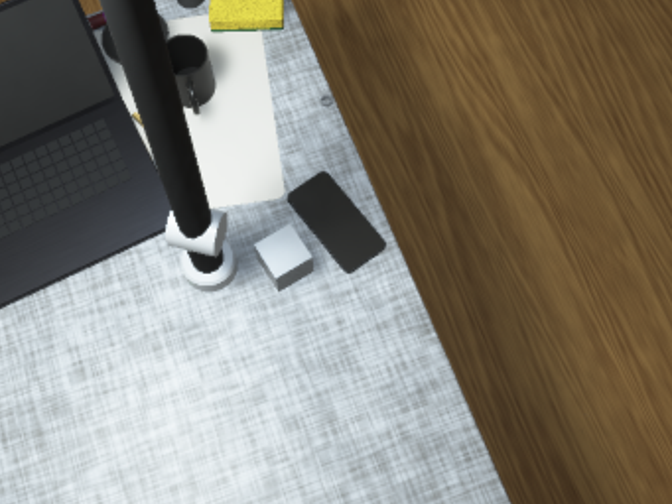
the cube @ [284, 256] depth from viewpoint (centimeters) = 137
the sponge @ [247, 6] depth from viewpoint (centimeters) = 154
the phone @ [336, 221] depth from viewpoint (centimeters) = 144
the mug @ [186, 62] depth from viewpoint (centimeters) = 152
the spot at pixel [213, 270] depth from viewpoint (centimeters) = 138
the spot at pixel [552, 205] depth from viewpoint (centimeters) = 229
